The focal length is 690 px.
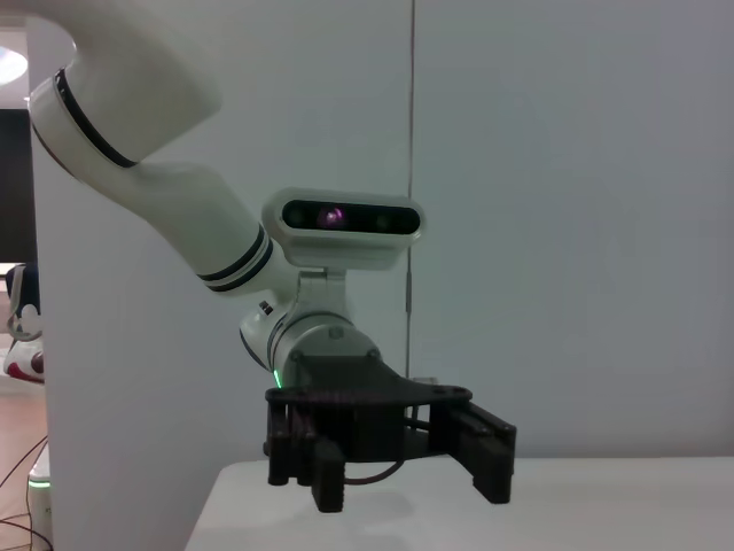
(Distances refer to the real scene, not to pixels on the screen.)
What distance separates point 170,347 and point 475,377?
0.333 m

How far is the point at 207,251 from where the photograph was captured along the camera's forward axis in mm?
453

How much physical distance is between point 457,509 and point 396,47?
0.459 m

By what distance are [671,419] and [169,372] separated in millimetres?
564

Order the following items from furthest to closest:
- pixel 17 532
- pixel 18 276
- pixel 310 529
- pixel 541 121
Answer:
pixel 17 532 → pixel 18 276 → pixel 541 121 → pixel 310 529

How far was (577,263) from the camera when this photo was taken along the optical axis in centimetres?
76.8

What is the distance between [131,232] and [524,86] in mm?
440

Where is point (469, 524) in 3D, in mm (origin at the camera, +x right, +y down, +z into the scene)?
(82, 212, 602)

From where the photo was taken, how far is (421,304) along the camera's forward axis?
2.484 ft

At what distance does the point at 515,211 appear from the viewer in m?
0.755

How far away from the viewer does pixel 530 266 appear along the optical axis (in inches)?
30.09

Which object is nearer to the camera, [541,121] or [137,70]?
[137,70]

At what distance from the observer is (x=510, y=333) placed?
0.771 meters

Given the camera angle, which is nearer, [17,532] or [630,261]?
[630,261]

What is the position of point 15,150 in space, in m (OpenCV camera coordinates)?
(-1.742, -0.613, 3.402)

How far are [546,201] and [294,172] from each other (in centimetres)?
27.4

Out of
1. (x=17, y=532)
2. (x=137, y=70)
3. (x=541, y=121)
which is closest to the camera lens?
(x=137, y=70)

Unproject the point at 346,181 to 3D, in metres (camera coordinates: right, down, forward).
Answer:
(-0.030, -0.101, 0.736)

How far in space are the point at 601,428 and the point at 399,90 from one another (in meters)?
0.439

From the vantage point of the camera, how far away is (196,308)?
2.422ft

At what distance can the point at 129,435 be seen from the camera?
0.751m

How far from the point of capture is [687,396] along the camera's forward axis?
80.0 cm

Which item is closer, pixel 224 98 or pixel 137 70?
pixel 137 70
